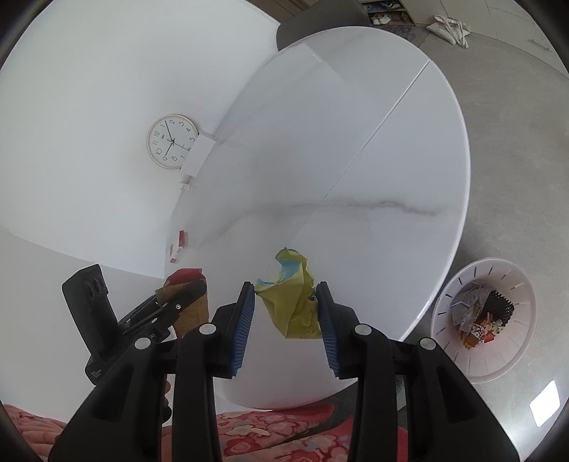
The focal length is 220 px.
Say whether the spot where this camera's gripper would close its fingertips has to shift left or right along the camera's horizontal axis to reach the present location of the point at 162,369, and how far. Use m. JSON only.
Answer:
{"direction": "left", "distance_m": 0.045}

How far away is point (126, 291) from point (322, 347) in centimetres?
125.0

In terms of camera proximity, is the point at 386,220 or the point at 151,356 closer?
the point at 151,356

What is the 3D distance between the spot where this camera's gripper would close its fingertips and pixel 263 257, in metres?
0.284

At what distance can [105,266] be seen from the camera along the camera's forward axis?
98.8cm

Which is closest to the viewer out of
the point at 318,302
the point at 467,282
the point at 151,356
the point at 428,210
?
the point at 151,356

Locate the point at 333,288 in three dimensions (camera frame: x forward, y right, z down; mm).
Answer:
(289, 68, 74)

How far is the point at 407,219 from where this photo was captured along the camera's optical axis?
23.4 centimetres

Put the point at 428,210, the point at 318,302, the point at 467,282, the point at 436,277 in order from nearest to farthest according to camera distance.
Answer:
the point at 318,302
the point at 436,277
the point at 428,210
the point at 467,282

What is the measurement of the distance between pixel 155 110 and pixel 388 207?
3.088ft

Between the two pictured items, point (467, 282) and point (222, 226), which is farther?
point (222, 226)

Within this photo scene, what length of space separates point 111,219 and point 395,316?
1221 millimetres

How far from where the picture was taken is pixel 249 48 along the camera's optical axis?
687 mm

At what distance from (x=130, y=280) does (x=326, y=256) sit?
127.1cm

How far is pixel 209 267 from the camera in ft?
1.883

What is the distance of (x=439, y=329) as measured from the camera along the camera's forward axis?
343 mm

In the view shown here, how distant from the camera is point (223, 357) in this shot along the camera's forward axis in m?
0.065

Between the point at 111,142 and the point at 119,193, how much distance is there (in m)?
0.255

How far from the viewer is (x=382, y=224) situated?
258 millimetres

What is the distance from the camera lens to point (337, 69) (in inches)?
15.41

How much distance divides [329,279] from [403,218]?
0.129 metres

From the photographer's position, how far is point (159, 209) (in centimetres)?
98.3

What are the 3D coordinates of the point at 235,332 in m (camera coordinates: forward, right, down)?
(0.078, -0.019, 0.038)

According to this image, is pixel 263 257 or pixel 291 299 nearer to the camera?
pixel 291 299

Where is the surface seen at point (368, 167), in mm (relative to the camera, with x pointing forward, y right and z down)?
(290, 123, -96)

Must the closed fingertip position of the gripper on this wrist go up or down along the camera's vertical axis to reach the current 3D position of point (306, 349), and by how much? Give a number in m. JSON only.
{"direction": "down", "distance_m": 0.134}

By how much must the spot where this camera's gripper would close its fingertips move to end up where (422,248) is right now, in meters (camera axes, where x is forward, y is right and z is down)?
(0.084, 0.156, -0.020)
